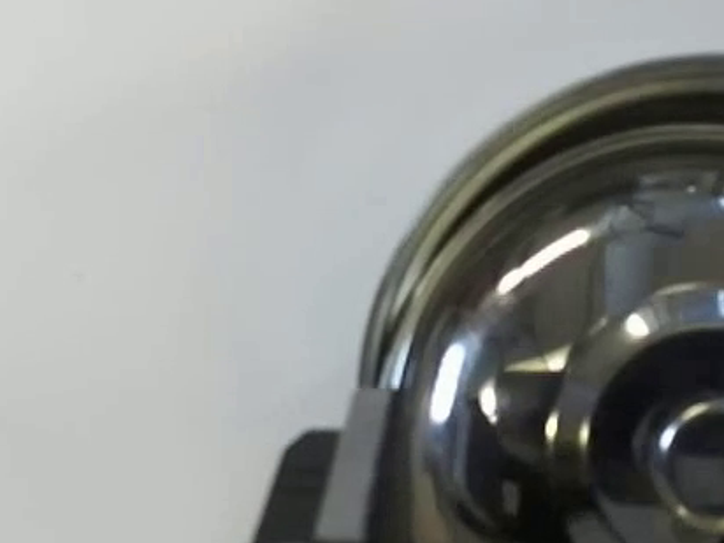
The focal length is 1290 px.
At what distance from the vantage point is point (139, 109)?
0.728 ft

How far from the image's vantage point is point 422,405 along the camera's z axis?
0.168m

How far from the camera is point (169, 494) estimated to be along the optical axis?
0.233 meters

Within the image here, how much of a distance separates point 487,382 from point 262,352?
7.0 cm

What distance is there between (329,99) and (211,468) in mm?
68

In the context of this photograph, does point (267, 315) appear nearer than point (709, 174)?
No

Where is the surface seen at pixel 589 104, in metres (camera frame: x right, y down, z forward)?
(0.031, -0.023, 0.172)

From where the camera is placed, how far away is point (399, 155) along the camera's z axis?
218 mm

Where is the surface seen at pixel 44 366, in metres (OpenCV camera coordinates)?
(-0.054, 0.017, 0.232)

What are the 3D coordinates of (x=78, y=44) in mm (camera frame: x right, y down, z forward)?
(-46, -37, 221)

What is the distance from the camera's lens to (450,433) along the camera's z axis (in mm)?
166

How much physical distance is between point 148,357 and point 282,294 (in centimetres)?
2.6

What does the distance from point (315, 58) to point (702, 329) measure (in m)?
0.087

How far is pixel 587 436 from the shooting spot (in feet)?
0.529

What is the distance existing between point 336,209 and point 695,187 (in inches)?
2.91

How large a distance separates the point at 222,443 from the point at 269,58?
0.067 m

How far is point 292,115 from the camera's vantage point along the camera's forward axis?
8.61 inches

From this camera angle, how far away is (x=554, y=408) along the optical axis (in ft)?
0.533

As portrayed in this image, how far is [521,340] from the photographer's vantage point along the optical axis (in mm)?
165

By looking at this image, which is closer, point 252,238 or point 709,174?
point 709,174
